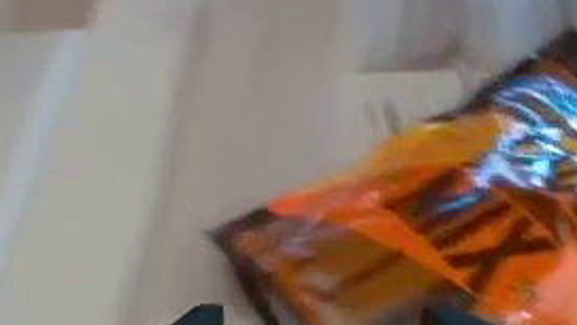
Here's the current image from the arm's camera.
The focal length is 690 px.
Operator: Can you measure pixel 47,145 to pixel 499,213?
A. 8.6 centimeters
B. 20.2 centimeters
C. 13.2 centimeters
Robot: C
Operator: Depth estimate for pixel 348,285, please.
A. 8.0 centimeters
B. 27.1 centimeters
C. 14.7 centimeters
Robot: C
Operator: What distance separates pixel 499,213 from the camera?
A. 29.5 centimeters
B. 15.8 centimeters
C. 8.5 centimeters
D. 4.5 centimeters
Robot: B
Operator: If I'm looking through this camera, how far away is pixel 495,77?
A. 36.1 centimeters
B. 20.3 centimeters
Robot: B
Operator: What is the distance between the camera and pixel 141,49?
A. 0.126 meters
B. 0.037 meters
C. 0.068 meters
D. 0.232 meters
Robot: D
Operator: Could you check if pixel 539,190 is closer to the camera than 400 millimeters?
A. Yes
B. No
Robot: A
